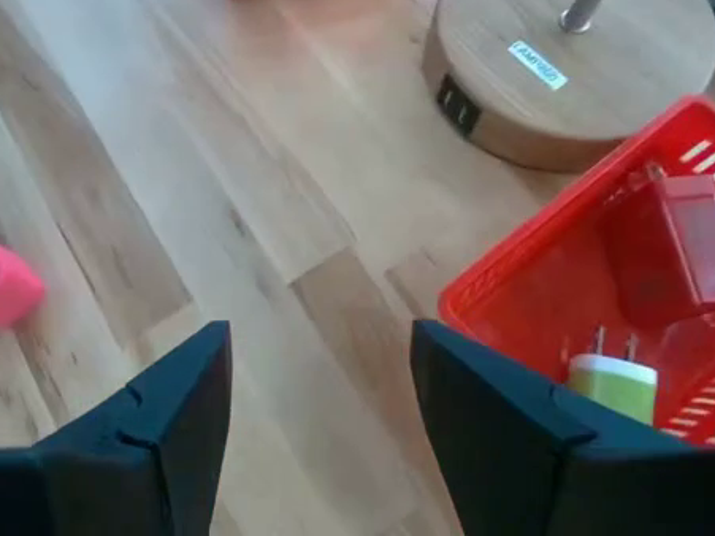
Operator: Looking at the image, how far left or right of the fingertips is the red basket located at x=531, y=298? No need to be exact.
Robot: 11 centimeters right.
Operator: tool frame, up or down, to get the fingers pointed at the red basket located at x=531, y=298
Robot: Down.
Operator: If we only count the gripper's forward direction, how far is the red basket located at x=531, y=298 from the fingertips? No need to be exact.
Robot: Around 13 centimeters.
